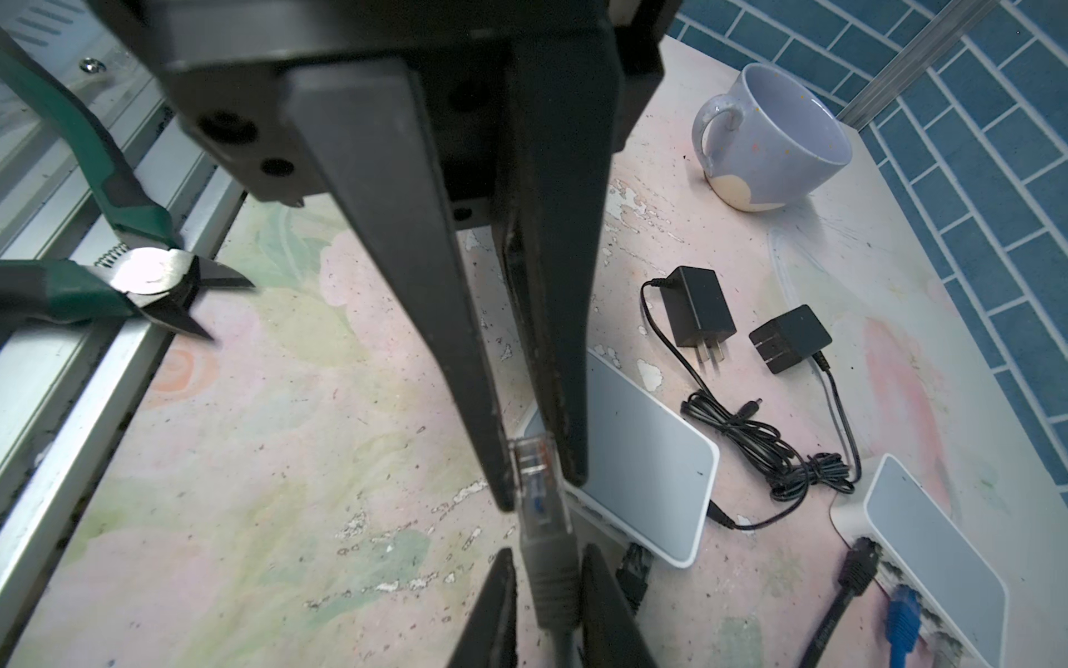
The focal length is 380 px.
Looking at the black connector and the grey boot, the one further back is the black connector.
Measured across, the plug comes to 1.3 cm.
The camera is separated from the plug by 8.8 cm.
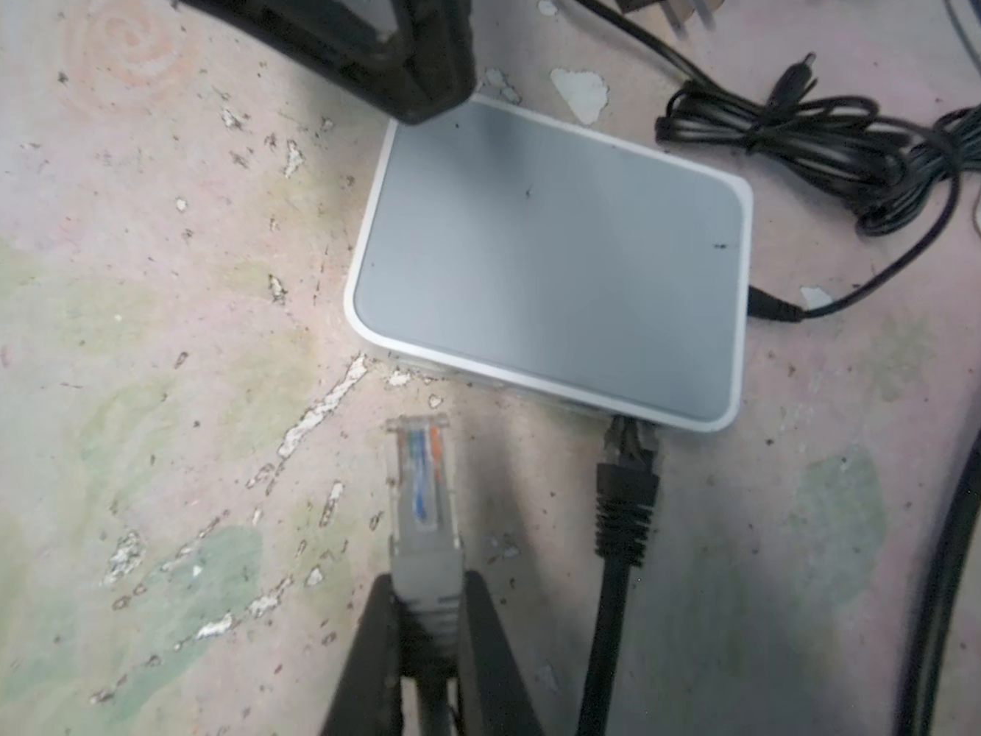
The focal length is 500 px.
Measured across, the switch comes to 6.9 cm.
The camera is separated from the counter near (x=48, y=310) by 13.1 cm.
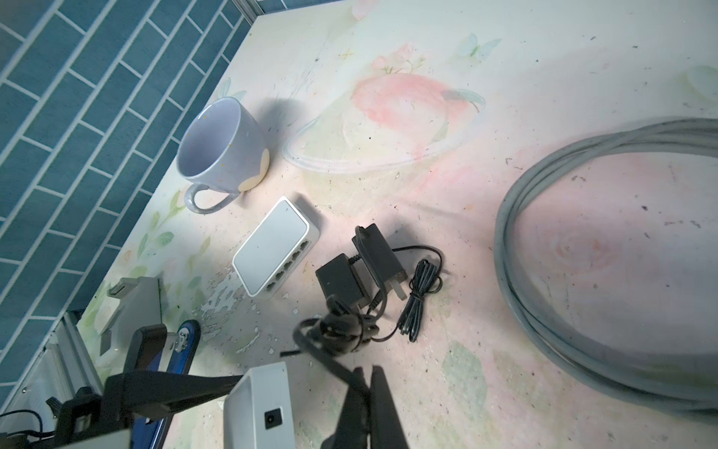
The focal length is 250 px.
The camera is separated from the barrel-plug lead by 8.8 cm.
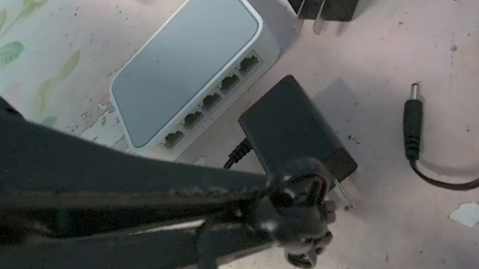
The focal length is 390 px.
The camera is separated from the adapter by 18.0 cm.
